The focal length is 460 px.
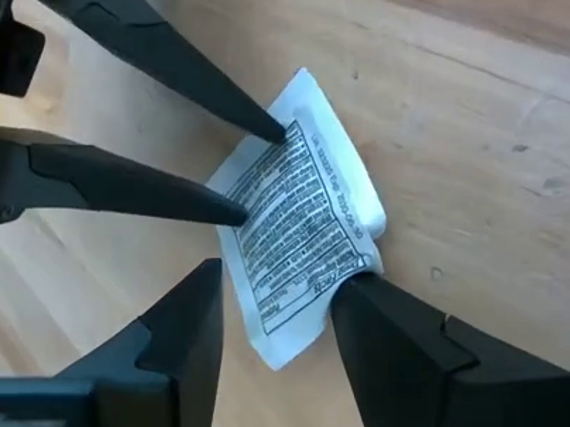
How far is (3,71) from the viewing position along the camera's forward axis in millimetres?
125

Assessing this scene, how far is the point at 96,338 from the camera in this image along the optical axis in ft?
0.597

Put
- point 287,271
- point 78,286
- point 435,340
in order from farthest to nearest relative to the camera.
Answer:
point 78,286
point 287,271
point 435,340

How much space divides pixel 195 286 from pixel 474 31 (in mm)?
67

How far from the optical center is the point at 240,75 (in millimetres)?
113

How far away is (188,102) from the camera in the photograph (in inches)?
5.00

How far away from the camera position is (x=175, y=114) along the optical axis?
5.17 inches

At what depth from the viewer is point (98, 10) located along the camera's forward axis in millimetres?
94

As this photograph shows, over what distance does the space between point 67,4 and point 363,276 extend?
84mm

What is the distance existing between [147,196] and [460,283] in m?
0.069

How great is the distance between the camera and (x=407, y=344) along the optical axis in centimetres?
7.3

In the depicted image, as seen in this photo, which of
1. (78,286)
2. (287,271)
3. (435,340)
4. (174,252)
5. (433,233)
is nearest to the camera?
(435,340)

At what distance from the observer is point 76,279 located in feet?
0.607

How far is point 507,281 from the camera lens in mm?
85

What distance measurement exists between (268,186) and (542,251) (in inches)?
2.30

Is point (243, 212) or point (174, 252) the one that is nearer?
point (243, 212)

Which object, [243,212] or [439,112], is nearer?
[439,112]

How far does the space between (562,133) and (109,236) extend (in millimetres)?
141

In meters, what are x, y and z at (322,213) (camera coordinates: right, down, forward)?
(0.008, 0.000, 0.104)

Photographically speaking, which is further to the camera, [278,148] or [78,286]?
[78,286]

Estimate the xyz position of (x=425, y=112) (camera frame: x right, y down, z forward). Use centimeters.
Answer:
(2.6, -1.9, 8.8)

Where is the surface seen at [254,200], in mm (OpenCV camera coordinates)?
(-8, -3, 117)

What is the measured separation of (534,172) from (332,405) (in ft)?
0.229
